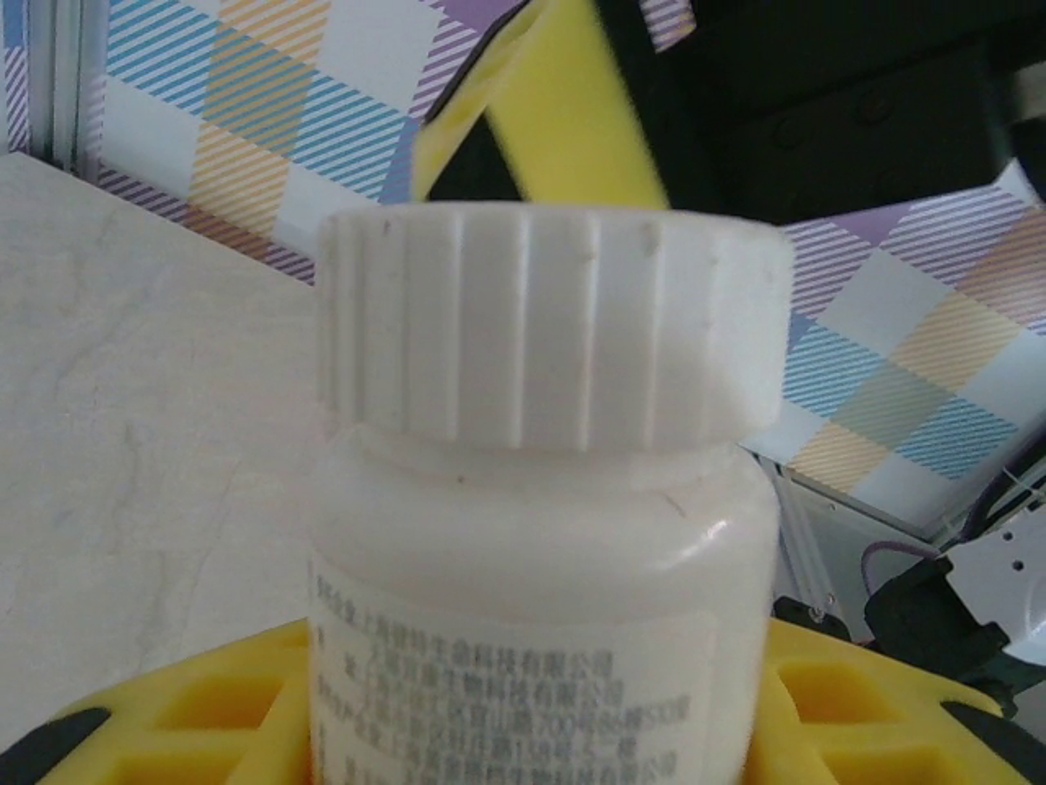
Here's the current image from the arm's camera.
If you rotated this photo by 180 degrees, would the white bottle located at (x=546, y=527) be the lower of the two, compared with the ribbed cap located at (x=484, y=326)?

No

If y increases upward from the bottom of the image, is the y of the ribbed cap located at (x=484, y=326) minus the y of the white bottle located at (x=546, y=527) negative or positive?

Positive

